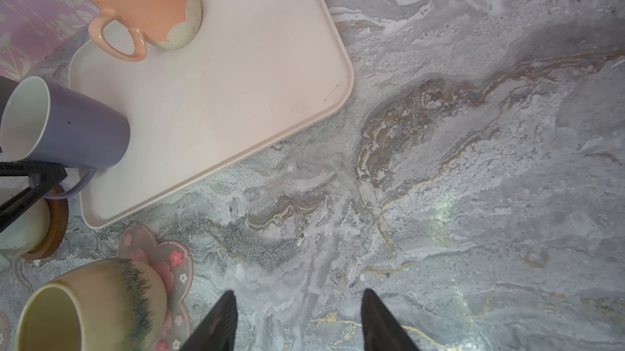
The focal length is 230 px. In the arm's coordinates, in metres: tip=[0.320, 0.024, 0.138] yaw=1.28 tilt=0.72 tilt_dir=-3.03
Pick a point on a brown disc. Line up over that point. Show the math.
Brown disc: at (56, 227)
Going straight down, the gripper lands at: (339, 255)
Gap right in the image ≈ -0.397 m
Gap up in the image ≈ 0.022 m
Image right, in the arm's axes = (cos(yaw), sin(yaw)) = (cos(1.28), sin(1.28)) = (0.287, 0.958)
Image up, in the arm's axes = (-sin(yaw), cos(yaw)) = (-0.958, 0.287)
Move = gap right * image right + gap up * image up = -0.397 * (0.287, 0.958) + 0.022 * (-0.958, 0.287) = (-0.135, -0.374) m
Goal = tip + move = (0.320, 0.024) + (-0.135, -0.374) = (0.185, -0.350) m
Length of the move = sqrt((-0.135)^2 + (-0.374)^2) = 0.398 m
Lined up before moving (within 0.02 m)? 0.398 >= 0.02, so no
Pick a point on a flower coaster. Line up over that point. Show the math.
Flower coaster: at (176, 259)
Going straight down, the gripper lands at: (339, 255)
Gap right in the image ≈ -0.188 m
Gap up in the image ≈ -0.010 m
Image right, in the arm's axes = (cos(yaw), sin(yaw)) = (cos(1.28), sin(1.28)) = (0.287, 0.958)
Image up, in the arm's axes = (-sin(yaw), cos(yaw)) = (-0.958, 0.287)
Move = gap right * image right + gap up * image up = -0.188 * (0.287, 0.958) + (-0.010) * (-0.958, 0.287) = (-0.044, -0.183) m
Goal = tip + move = (0.320, 0.024) + (-0.044, -0.183) = (0.276, -0.159) m
Length of the move = sqrt((-0.044)^2 + (-0.183)^2) = 0.188 m
Lined up before moving (within 0.02 m)? 0.188 >= 0.02, so no
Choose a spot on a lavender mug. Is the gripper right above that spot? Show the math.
Lavender mug: at (83, 134)
Going straight down, the gripper lands at: (339, 255)
Gap right in the image ≈ -0.273 m
Gap up in the image ≈ 0.120 m
Image right, in the arm's axes = (cos(yaw), sin(yaw)) = (cos(1.28), sin(1.28)) = (0.287, 0.958)
Image up, in the arm's axes = (-sin(yaw), cos(yaw)) = (-0.958, 0.287)
Move = gap right * image right + gap up * image up = -0.273 * (0.287, 0.958) + 0.120 * (-0.958, 0.287) = (-0.193, -0.227) m
Goal = tip + move = (0.320, 0.024) + (-0.193, -0.227) = (0.127, -0.203) m
Length of the move = sqrt((-0.193)^2 + (-0.227)^2) = 0.298 m
Lined up (within 0.02 m)? 0.298 >= 0.02, so no
